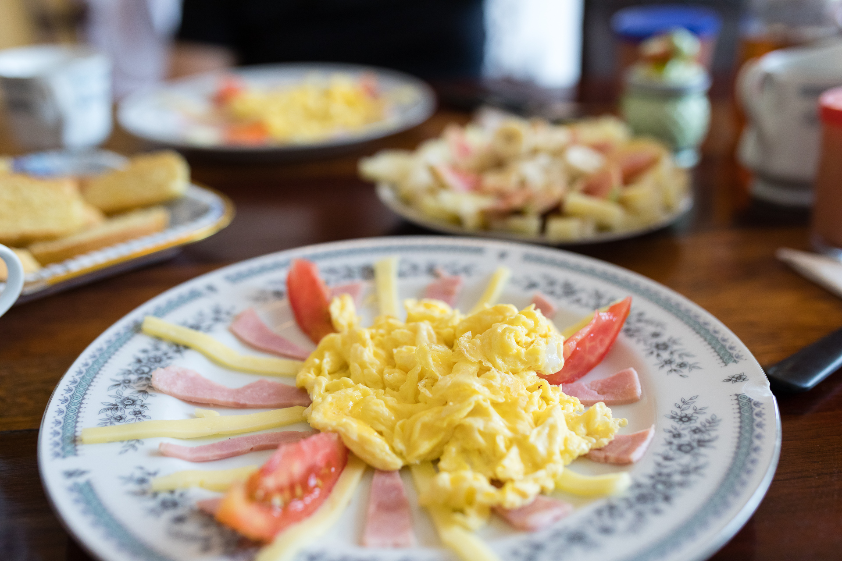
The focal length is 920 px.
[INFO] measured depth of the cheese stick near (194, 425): 14.0 inches.
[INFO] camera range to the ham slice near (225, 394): 14.8 inches.
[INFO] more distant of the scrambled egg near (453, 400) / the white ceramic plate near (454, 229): The white ceramic plate.
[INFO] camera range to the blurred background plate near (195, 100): 30.3 inches.
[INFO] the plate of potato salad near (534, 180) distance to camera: 21.0 inches.
